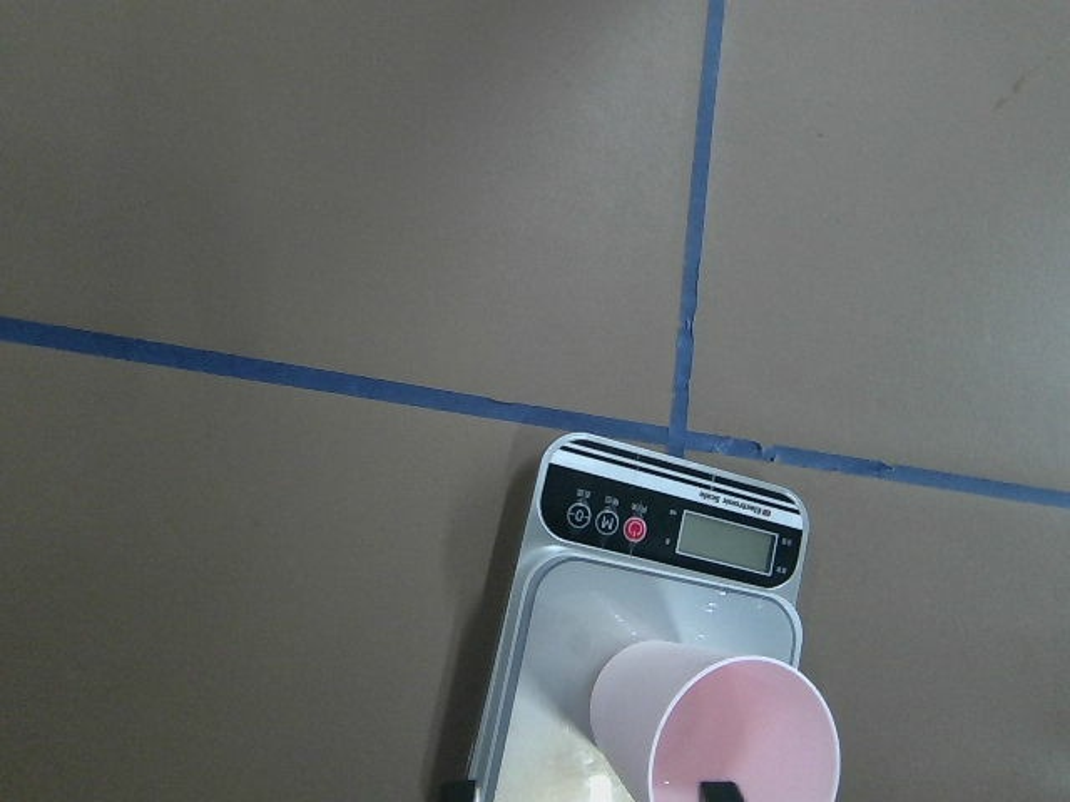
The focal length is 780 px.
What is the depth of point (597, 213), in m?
0.41
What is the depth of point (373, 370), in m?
0.37
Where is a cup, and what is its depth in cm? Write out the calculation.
Position in the image: (686, 717)
Endpoints: (591, 721), (833, 721)
Apparent span = 833 − 591 = 242 px
True span ≈ 9.9 cm
Distance from the camera = focal length × true span ÷ apparent span = 780 × 9.9 ÷ 242 = 31.9 cm
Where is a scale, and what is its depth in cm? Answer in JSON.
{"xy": [647, 543], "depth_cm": 37.6}
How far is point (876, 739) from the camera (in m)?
0.43
